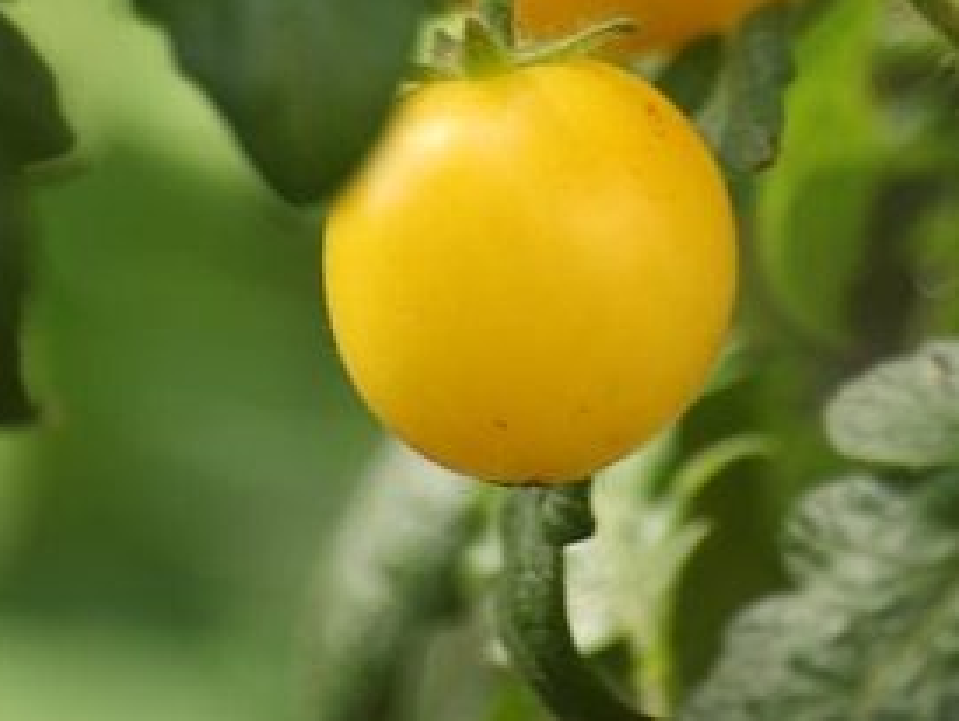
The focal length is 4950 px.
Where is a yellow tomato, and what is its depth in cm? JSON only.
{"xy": [530, 271], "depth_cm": 36.6}
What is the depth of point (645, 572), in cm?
46.0
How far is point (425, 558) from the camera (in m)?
0.468
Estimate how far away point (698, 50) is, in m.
0.437
